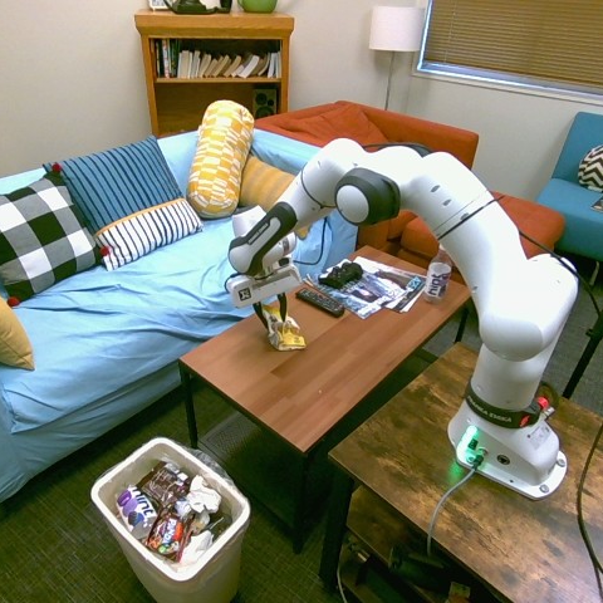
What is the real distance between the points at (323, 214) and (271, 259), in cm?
19.8
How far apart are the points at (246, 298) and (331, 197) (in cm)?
44.5
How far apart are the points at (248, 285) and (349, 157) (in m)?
0.51
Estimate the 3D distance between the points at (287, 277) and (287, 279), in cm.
0.7
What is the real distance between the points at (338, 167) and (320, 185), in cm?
5.5
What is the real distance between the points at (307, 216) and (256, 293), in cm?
36.7
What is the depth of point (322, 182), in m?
0.96
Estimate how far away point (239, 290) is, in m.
1.32
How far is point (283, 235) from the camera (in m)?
1.06
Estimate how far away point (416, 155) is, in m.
0.88
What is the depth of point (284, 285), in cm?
135.7
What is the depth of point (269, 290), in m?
1.35
